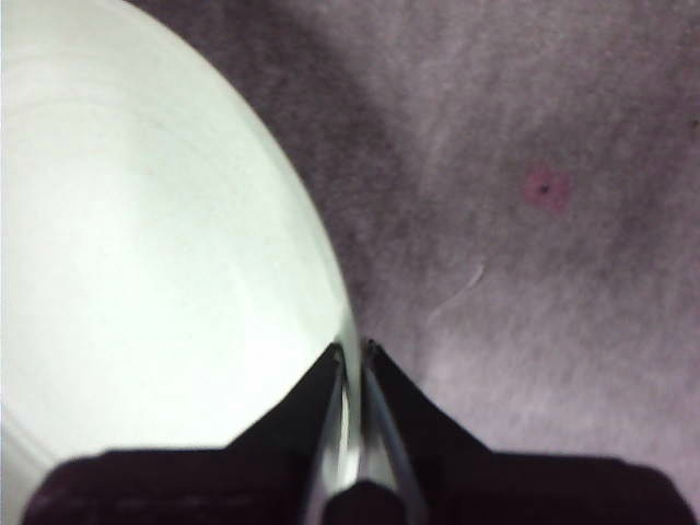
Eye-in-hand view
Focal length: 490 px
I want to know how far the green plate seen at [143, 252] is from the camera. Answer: 160 mm.
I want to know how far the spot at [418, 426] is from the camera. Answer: 89 mm.
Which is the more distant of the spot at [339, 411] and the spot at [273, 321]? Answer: The spot at [273, 321].
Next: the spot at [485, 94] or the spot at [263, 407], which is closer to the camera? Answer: The spot at [485, 94].
